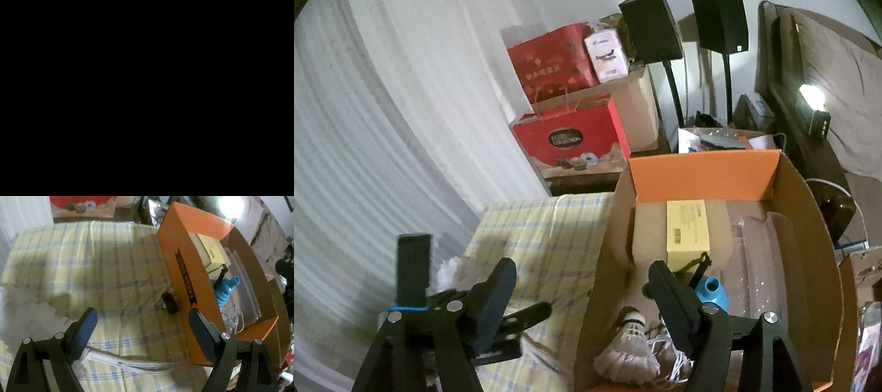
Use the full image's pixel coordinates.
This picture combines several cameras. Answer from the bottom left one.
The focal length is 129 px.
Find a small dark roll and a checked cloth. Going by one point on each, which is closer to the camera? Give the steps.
Small dark roll: at (170, 303), depth ≈ 19.4 cm
Checked cloth: at (102, 269), depth ≈ 21.6 cm
Compare the depths: 19.4 < 21.6
Answer: small dark roll
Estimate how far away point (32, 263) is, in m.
0.180
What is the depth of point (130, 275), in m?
0.226
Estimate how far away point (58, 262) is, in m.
0.197
